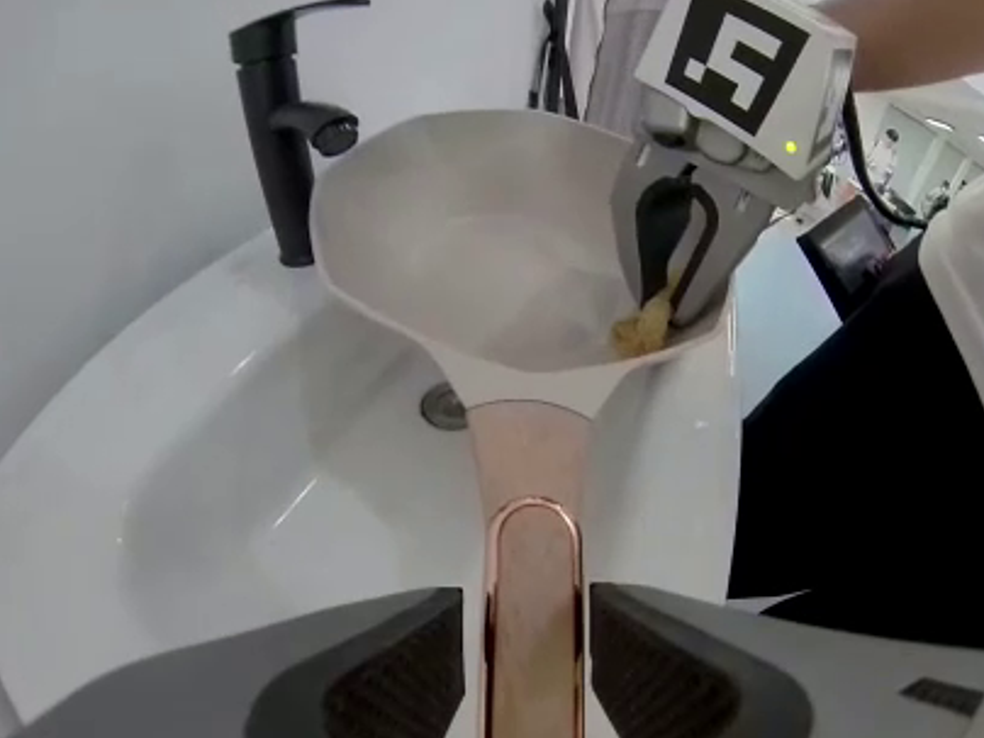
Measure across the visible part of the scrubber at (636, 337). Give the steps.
Physical span ≈ 4.3 cm
Edges: (617, 352), (670, 312)
Apparent span = √((670 - 617)² + (352 - 312)²) = 66 px
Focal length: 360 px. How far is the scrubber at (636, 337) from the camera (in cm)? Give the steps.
Depth = focal length · physical span / apparent span = 360 · 4.3 / 66 = 23.5 cm
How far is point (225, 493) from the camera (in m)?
0.199
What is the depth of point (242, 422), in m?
0.204
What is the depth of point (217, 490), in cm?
19.2
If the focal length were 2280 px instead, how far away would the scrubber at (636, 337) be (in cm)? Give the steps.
Depth = focal length · physical span / apparent span = 2280 · 4.3 / 66 = 148.5 cm
